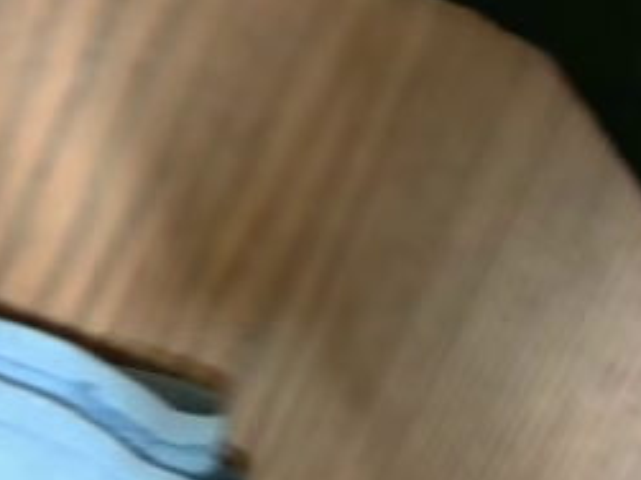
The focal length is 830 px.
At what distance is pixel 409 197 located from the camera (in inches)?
6.53

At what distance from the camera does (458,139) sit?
16.4cm

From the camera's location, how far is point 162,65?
157mm

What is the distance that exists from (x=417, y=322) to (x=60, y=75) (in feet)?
0.282

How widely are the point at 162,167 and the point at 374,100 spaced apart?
0.141 feet

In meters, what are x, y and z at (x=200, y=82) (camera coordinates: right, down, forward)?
(-0.023, -0.030, 0.159)

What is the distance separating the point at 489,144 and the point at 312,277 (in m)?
0.043

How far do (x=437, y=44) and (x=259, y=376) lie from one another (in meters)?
0.075

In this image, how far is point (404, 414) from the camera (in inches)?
6.92

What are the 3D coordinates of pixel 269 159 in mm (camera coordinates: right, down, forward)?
(-10, -16, 162)

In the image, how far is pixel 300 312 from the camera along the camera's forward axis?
0.170 m

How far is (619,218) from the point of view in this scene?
170 millimetres

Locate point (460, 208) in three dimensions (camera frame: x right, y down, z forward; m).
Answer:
(0.027, -0.006, 0.167)

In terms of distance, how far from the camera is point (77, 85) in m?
0.157

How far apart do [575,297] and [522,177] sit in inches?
1.09

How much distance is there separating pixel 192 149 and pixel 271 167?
0.052 feet

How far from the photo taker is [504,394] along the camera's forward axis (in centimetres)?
17.6

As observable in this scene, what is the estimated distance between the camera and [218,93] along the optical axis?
0.159m
